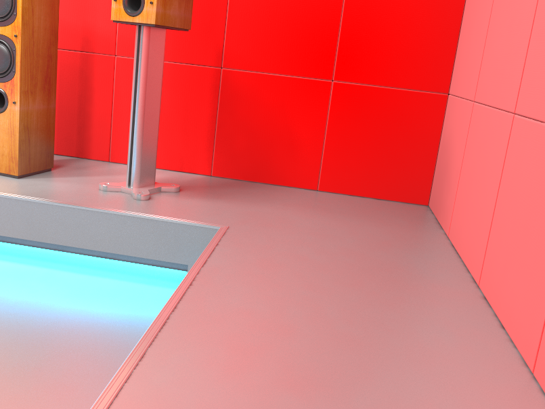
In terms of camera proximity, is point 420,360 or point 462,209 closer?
point 420,360

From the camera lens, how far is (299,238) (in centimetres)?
202

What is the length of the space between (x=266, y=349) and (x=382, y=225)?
1.17 m

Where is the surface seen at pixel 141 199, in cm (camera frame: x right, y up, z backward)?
(-49, 2, -224)

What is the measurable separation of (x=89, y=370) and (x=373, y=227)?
116cm

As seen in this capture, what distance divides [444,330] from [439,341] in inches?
2.8

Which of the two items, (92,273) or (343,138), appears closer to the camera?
(92,273)

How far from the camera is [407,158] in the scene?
106 inches

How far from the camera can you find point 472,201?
1962 mm

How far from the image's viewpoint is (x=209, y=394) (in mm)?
1052

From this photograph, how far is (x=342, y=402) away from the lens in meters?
1.08

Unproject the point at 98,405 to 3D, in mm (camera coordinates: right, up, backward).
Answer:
(-283, -327, -973)

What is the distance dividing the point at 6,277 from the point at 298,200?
1175 mm

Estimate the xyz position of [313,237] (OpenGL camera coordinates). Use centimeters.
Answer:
(14, -11, -205)

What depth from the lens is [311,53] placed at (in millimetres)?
2626

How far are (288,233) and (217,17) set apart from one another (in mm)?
1129

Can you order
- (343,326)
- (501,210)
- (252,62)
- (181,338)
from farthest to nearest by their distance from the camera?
1. (252,62)
2. (501,210)
3. (343,326)
4. (181,338)

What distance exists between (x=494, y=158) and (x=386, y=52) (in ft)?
3.23

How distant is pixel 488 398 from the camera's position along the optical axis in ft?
3.81

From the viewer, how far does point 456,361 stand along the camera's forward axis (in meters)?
1.29

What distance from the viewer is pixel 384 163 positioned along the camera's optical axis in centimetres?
270

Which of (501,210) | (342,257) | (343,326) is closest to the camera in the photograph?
(343,326)

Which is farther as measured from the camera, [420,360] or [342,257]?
[342,257]
